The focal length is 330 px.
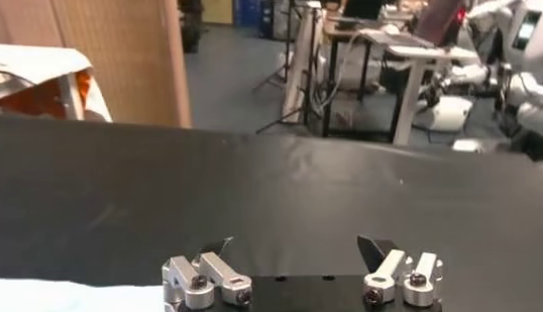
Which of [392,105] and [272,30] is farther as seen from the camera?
[272,30]

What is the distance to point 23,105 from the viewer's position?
1197 mm

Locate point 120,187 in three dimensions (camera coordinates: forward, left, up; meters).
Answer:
(0.433, 0.195, -0.041)

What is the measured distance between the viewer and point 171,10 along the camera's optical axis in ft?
4.543

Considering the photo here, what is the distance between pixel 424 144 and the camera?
242.2 centimetres

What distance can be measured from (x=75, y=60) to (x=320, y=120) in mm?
1626

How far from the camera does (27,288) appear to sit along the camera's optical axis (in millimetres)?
290

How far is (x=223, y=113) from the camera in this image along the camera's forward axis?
2.872 metres

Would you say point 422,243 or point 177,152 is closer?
point 422,243

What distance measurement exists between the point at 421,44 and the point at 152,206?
4.669ft

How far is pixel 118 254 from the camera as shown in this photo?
331mm

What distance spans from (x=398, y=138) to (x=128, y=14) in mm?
1509

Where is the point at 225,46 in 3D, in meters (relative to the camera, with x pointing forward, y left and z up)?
(5.196, 0.706, 1.680)

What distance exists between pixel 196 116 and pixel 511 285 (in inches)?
105.74

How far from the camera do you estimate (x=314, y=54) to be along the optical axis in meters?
2.215

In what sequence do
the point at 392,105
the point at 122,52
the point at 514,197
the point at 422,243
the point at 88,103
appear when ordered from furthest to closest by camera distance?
the point at 392,105, the point at 122,52, the point at 88,103, the point at 514,197, the point at 422,243

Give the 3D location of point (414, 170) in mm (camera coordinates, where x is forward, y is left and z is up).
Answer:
(495, -216, -21)

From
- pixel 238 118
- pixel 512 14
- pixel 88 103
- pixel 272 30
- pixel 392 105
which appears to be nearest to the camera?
pixel 88 103

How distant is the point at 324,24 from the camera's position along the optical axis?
224.8cm

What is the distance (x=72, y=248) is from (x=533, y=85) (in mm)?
1459

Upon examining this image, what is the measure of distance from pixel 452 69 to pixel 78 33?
1.917 meters

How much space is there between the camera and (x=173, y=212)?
392 mm

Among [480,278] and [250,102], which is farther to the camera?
[250,102]
